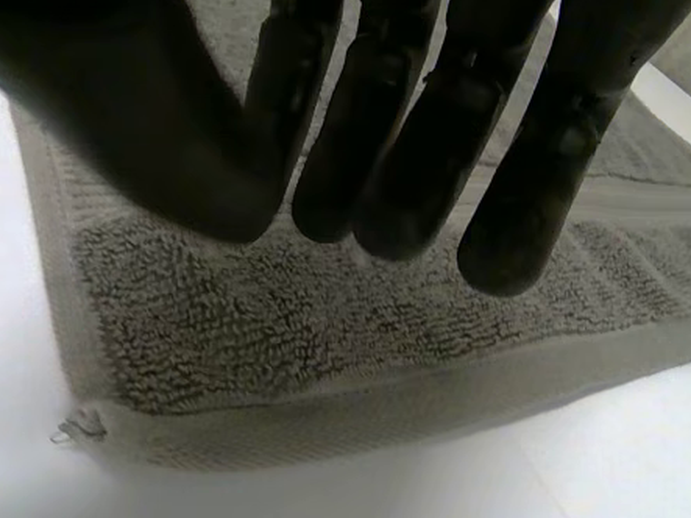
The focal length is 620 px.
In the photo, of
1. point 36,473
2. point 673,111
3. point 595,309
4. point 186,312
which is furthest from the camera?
point 673,111

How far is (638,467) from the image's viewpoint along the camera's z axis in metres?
0.17

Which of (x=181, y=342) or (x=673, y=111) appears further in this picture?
(x=673, y=111)

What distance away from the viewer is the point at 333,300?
162mm

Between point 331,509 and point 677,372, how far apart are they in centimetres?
14.8

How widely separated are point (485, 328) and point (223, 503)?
0.10m

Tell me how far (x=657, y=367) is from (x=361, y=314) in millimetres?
115

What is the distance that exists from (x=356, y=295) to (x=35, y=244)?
81 millimetres

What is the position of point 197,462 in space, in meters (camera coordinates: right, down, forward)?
(-0.030, 0.041, 0.119)

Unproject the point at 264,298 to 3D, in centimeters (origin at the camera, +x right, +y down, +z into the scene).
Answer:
(-2.0, 1.0, 15.2)

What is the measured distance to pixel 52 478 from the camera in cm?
10.7

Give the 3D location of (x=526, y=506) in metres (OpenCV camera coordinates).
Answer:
(0.044, 0.060, 0.148)

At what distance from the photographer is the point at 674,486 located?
0.580 feet

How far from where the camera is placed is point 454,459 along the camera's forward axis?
0.485ft

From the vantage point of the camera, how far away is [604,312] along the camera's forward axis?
0.22 metres

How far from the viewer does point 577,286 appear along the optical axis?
22.2 cm

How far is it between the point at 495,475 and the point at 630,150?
0.26m

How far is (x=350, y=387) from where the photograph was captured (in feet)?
0.48

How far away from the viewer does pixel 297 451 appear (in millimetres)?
130

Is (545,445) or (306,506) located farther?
(545,445)

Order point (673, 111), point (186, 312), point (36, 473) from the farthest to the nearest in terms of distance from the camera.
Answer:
1. point (673, 111)
2. point (186, 312)
3. point (36, 473)

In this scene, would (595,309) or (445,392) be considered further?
(595,309)
